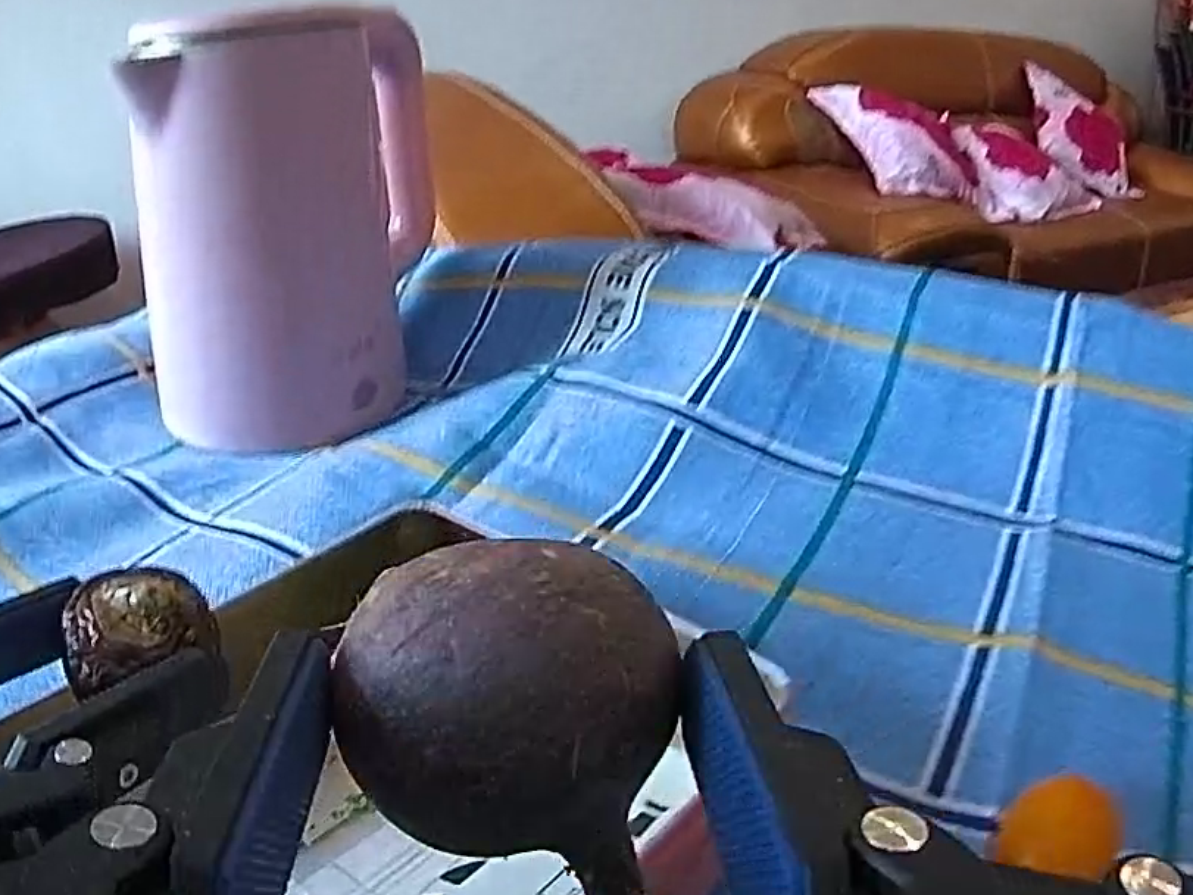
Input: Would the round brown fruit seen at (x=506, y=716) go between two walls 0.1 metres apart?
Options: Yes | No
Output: Yes
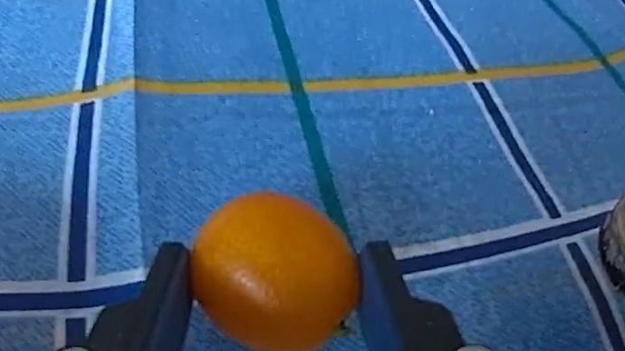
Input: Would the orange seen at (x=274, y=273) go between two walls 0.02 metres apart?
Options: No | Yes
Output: No
